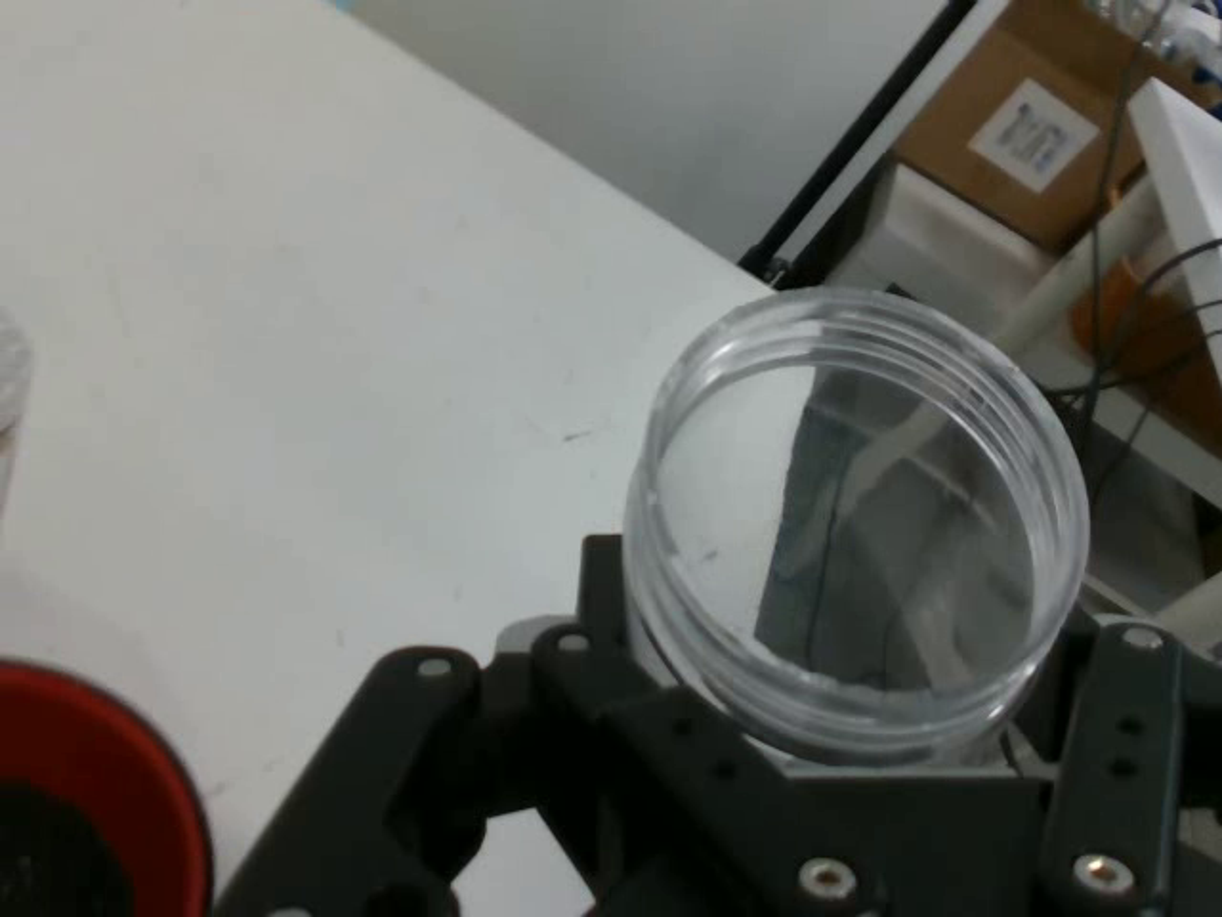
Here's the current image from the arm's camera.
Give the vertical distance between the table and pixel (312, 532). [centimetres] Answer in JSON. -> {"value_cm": 0.0}
